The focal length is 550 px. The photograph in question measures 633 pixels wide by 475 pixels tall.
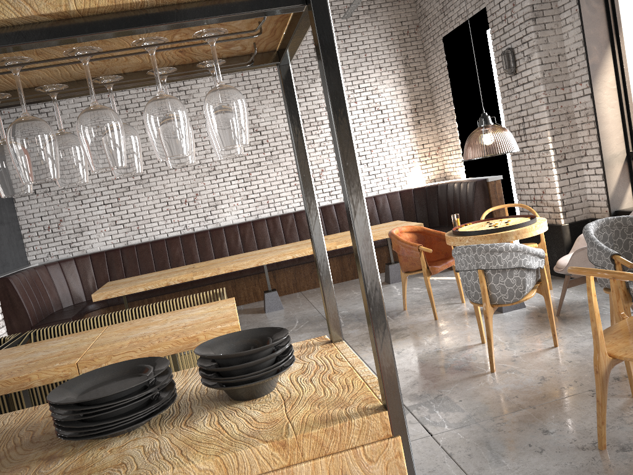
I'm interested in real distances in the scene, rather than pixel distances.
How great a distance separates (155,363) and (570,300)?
15.2ft

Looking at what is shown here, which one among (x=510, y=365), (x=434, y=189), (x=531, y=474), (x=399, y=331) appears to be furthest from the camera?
(x=434, y=189)

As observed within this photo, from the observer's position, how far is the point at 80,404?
53.6 inches

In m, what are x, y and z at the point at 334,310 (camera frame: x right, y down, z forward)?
(0.06, 0.27, 1.76)

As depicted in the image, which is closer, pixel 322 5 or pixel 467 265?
pixel 322 5

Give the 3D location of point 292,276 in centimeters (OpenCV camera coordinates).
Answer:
(-36, 73, 803)

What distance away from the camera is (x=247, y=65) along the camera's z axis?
1.60m

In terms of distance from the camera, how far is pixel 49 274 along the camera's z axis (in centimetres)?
754

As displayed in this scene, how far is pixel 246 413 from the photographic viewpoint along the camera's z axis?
4.40ft

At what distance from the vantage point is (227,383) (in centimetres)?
142

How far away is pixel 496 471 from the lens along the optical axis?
8.81ft

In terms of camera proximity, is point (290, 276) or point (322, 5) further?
point (290, 276)

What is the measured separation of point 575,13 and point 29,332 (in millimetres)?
6067

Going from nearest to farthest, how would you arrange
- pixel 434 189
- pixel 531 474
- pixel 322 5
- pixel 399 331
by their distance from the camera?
1. pixel 322 5
2. pixel 531 474
3. pixel 399 331
4. pixel 434 189

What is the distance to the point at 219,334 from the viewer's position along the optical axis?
11.4ft

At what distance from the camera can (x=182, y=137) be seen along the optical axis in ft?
4.08

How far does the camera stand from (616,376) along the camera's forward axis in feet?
11.3

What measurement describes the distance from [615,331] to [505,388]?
2.93 ft

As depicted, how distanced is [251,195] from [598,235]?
5837 millimetres

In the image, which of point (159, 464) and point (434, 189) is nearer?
point (159, 464)

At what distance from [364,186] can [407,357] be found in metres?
5.00

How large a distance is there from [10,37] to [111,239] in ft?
25.9

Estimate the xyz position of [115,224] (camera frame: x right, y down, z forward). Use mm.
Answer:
(-3109, -23, 8496)
